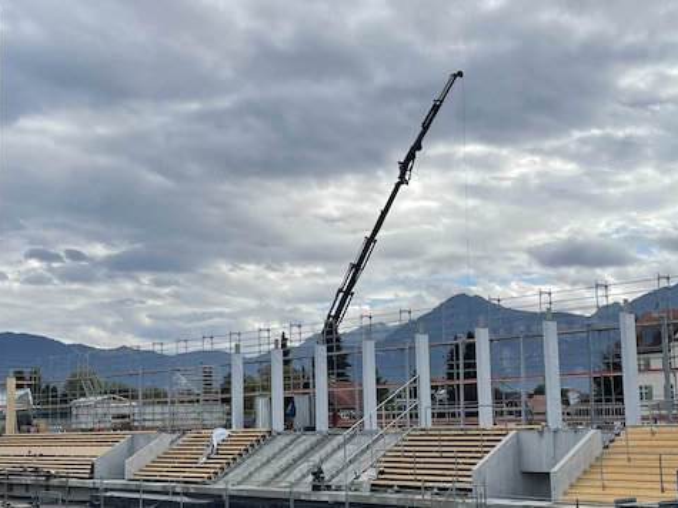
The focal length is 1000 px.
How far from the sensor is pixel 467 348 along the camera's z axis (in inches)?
2478

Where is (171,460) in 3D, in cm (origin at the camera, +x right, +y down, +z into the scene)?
(-666, 823, 3963)

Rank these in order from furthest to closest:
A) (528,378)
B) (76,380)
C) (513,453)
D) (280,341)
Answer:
(76,380) > (280,341) > (528,378) > (513,453)

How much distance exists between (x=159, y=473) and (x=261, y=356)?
12052mm

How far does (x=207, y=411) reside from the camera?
162 feet

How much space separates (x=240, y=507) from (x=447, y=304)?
1645 cm

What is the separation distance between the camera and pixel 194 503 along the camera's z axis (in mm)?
28718

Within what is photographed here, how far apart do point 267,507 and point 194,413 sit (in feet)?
76.1

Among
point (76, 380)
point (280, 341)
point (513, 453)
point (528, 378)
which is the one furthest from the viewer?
point (76, 380)

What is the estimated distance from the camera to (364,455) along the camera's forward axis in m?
33.4

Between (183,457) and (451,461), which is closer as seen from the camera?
(451,461)

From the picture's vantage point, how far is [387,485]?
30.1 m

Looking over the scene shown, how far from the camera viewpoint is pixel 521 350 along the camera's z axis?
113 feet

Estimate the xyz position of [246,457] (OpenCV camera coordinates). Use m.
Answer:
(-3.47, 7.61, 37.26)

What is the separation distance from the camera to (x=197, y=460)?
1519 inches

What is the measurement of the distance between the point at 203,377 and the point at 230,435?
29.2 ft

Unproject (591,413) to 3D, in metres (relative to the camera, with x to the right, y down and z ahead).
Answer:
(7.99, 5.04, 31.84)

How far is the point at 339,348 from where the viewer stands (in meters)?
61.2

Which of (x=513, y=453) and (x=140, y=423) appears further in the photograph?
(x=140, y=423)

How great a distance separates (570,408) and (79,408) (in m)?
30.7

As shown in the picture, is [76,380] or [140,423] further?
[76,380]

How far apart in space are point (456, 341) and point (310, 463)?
6982 millimetres

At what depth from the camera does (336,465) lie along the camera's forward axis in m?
33.4
